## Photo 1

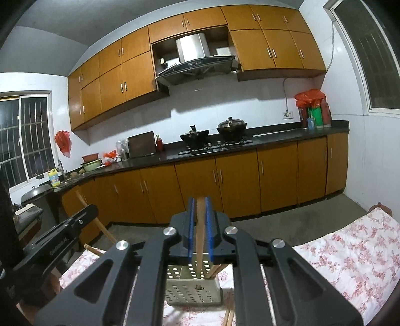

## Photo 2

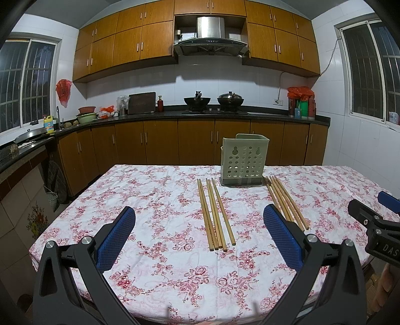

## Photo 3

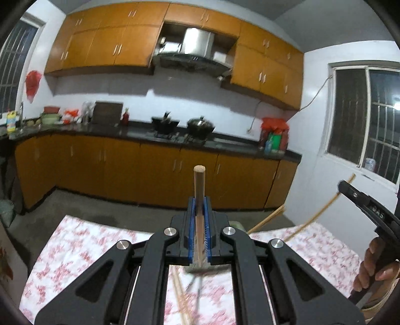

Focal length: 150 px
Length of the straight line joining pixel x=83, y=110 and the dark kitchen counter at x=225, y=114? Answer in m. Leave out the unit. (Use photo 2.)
2.02

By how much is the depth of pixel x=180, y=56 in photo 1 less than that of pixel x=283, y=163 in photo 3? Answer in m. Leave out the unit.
0.32

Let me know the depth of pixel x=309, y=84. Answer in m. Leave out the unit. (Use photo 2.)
1.72

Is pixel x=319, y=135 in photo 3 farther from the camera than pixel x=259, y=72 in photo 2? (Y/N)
N

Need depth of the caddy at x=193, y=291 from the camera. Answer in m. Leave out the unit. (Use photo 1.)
0.21

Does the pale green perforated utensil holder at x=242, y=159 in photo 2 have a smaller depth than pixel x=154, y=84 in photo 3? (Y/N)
Y

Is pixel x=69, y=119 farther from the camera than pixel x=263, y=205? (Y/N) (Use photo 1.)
Y

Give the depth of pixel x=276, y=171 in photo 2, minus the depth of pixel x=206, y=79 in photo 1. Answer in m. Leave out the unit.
-1.17

